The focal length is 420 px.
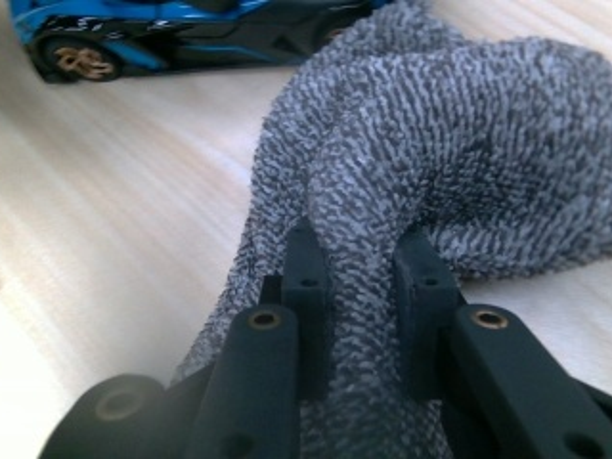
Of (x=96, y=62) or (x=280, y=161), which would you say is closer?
(x=280, y=161)

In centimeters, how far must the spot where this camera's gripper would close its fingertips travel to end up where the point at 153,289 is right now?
6.0

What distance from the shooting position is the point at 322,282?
73mm

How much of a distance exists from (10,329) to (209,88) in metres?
0.099

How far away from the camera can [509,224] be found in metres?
0.085

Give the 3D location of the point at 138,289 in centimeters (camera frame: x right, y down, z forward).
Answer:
(-5.1, 1.8, 12.7)

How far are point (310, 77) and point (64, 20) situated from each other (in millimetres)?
85

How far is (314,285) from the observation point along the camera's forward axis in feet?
0.240

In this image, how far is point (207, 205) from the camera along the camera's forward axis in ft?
0.430

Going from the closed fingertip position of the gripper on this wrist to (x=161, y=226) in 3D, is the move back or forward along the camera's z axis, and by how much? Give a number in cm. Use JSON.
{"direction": "forward", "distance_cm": 1.9}

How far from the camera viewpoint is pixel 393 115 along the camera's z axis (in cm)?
8.3

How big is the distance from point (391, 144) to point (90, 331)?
104 mm

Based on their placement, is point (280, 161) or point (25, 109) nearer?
point (280, 161)

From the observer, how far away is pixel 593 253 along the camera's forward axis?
81 mm

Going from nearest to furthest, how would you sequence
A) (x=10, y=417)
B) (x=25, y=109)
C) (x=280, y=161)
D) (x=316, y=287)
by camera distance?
(x=316, y=287)
(x=280, y=161)
(x=10, y=417)
(x=25, y=109)

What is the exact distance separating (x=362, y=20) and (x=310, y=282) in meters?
0.070

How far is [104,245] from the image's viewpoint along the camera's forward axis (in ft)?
0.433

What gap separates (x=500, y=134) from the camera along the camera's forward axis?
80 mm

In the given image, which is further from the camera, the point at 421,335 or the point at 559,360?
the point at 559,360

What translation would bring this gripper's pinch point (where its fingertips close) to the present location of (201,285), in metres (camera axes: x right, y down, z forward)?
(-0.042, 0.008, 0.012)

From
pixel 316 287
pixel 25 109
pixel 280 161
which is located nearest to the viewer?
pixel 316 287

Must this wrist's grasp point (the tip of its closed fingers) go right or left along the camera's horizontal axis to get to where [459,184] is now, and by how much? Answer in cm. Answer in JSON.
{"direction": "right", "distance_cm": 2.0}

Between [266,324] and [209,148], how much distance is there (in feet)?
0.273

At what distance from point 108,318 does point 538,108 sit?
0.125 m

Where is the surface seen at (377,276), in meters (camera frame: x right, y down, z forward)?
(0.014, 0.009, 0.079)

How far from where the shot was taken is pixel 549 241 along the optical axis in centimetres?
8.2

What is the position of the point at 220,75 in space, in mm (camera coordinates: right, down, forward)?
(-29, -53, 143)
